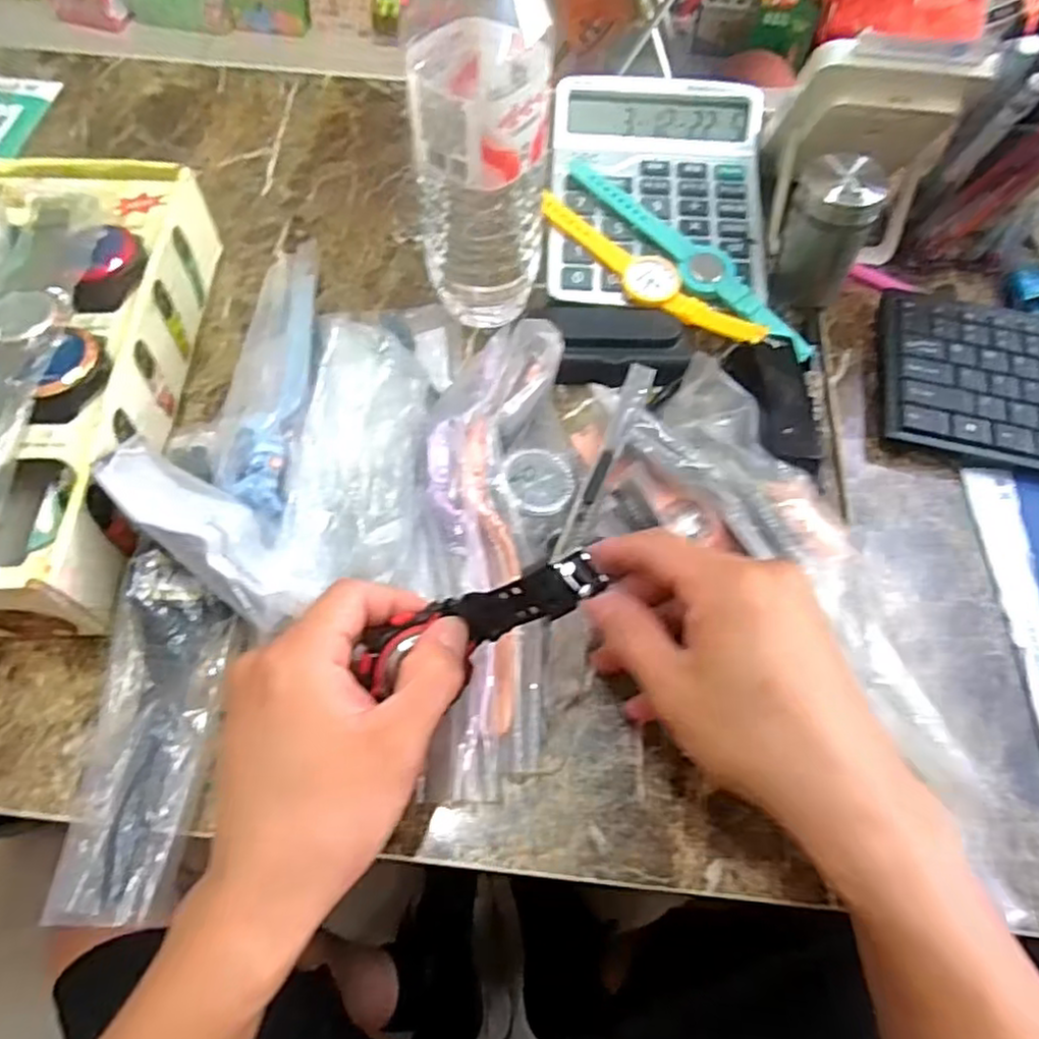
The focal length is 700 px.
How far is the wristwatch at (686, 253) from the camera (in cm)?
44.3
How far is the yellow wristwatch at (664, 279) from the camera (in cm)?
43.6
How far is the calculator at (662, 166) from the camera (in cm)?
46.8
